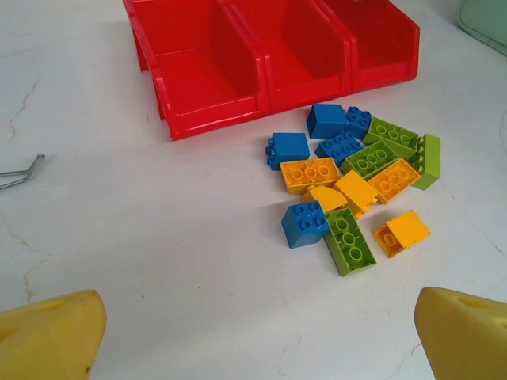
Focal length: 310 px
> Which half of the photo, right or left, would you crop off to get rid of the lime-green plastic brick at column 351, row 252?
right
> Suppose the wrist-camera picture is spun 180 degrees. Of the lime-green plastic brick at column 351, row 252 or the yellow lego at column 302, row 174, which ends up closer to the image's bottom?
the yellow lego
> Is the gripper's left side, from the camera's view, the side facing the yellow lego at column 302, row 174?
no
